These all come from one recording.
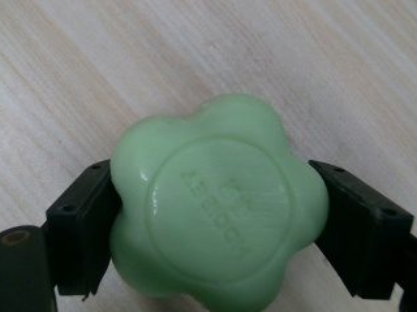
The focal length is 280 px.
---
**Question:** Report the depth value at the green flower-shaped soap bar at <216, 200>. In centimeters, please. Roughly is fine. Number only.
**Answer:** 6

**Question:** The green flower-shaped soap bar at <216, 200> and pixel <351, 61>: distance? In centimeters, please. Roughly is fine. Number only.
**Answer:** 9

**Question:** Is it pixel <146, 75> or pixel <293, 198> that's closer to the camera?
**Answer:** pixel <293, 198>

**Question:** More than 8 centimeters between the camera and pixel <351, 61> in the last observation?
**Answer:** yes

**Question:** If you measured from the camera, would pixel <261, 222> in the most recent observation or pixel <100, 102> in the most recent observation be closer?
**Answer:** pixel <261, 222> in the most recent observation

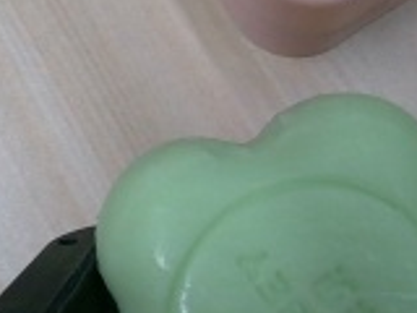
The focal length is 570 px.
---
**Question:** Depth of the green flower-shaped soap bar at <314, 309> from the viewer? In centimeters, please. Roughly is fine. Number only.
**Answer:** 7

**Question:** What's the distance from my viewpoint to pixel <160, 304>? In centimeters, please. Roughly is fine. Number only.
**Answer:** 7

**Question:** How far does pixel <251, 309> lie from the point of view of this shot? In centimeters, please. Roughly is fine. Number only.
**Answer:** 7

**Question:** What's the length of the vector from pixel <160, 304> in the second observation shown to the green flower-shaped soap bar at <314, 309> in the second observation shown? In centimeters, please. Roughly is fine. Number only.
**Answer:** 2

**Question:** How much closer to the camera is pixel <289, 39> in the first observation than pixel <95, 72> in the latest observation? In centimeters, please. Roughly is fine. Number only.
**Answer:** 5

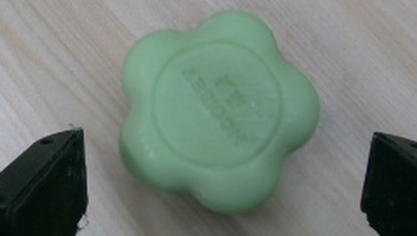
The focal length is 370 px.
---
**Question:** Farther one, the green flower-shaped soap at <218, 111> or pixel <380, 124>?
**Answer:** pixel <380, 124>

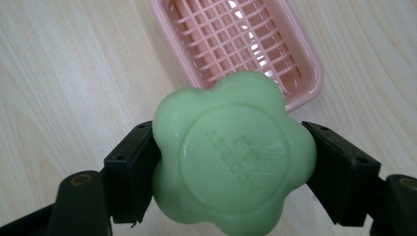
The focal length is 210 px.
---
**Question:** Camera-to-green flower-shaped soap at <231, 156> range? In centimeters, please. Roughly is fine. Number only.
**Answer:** 7

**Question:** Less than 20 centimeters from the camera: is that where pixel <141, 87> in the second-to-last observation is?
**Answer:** yes

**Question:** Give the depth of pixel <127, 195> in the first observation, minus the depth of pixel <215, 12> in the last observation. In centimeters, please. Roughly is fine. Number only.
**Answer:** -10

